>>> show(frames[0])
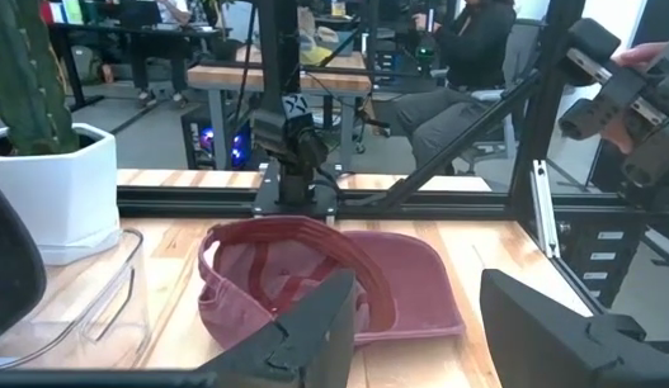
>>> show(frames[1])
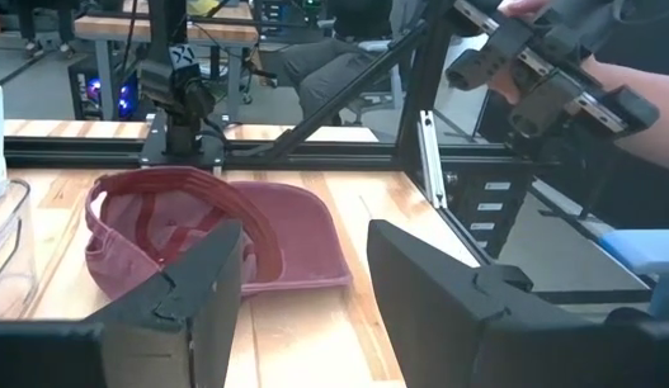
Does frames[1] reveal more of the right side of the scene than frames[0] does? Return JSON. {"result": "yes"}
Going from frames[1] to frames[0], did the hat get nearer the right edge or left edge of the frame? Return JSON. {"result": "right edge"}
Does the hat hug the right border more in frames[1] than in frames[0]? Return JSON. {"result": "no"}
